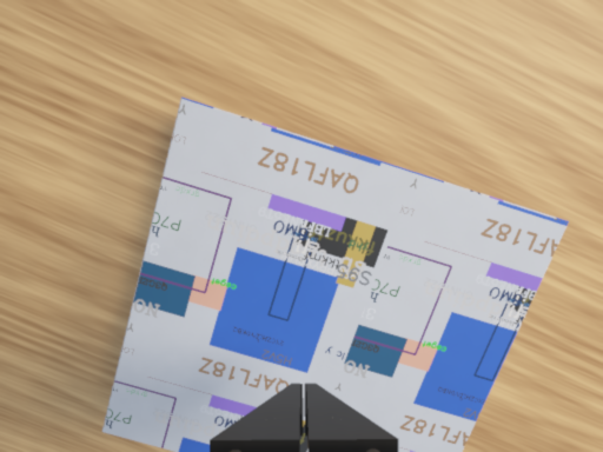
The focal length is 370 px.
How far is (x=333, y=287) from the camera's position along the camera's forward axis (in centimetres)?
20.5

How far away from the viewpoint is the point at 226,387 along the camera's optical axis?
0.713ft

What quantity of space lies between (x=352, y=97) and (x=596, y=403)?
0.902 feet

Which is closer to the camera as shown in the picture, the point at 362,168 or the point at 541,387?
the point at 362,168

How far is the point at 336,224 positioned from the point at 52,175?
183 mm

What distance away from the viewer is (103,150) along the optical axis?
230 mm

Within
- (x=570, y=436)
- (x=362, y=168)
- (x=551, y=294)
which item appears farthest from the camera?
(x=570, y=436)

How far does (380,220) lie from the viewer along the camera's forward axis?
19.7cm

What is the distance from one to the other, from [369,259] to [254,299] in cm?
6.8

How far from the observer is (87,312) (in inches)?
9.89

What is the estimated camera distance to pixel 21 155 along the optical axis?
0.231 meters

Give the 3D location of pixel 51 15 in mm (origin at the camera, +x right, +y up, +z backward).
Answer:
(-147, 123, -215)

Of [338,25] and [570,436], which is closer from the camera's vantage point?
[338,25]

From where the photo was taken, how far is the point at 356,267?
0.664ft

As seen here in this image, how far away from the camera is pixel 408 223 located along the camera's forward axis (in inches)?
7.77

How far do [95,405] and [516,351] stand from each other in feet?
0.987

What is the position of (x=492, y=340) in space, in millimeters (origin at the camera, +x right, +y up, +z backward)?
(110, -66, -210)

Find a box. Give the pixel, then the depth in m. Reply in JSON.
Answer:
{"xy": [318, 288], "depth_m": 0.205}
